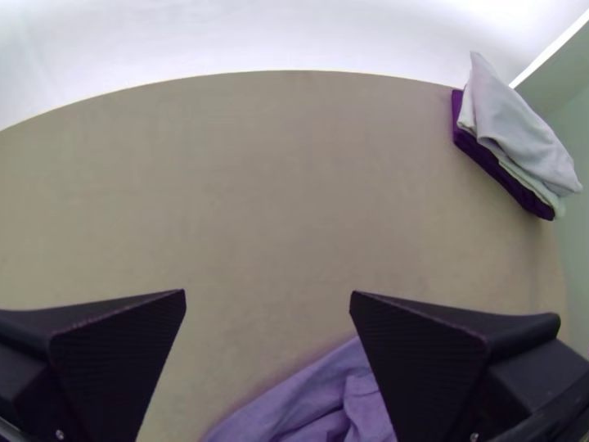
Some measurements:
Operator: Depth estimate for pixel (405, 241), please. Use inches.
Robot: about 12.9 in
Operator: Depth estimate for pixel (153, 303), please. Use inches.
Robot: about 3.0 in
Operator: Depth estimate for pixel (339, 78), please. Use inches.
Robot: about 15.3 in
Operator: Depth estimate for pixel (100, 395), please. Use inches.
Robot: about 1.8 in
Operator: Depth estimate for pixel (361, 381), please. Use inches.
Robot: about 9.4 in
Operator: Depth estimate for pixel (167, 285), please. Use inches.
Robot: about 9.3 in
